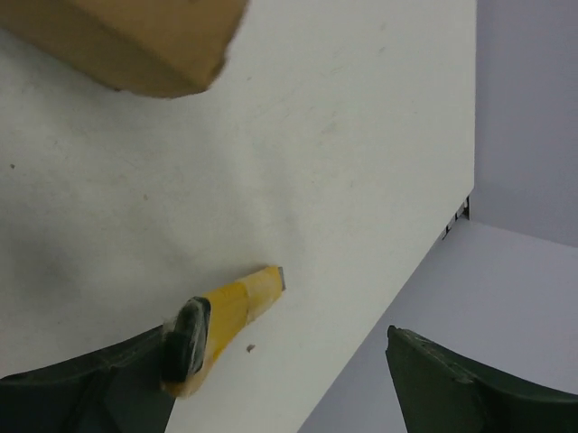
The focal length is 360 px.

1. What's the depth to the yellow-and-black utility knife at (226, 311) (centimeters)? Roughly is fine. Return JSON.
{"answer_cm": 15}
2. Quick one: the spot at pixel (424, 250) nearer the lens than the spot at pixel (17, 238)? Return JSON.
{"answer": false}
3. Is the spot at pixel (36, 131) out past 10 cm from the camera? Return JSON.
{"answer": true}
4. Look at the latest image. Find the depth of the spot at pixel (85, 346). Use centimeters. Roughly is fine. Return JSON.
{"answer_cm": 17}
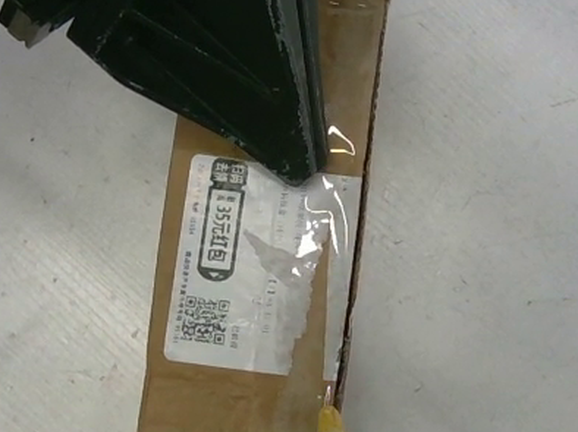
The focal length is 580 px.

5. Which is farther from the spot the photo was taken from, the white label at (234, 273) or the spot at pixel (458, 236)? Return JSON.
{"answer": "spot at pixel (458, 236)"}
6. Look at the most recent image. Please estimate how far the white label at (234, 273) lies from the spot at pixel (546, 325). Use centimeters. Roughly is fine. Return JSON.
{"answer_cm": 16}
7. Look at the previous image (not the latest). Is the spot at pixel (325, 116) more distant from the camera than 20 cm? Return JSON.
{"answer": true}
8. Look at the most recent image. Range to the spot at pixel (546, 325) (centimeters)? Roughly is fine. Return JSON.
{"answer_cm": 26}
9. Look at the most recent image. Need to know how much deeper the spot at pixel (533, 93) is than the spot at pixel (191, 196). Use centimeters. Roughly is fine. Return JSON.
{"answer_cm": 7}
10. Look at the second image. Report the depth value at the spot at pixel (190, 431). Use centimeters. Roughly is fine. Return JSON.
{"answer_cm": 19}
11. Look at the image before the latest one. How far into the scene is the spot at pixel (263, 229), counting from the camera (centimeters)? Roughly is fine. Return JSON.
{"answer_cm": 23}
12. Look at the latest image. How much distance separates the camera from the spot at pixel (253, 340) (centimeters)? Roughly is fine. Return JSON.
{"answer_cm": 20}
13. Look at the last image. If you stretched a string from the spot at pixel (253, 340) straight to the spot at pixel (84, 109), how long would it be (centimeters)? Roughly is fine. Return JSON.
{"answer_cm": 15}
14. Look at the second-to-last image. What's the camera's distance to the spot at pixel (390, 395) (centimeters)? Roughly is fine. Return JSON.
{"answer_cm": 38}
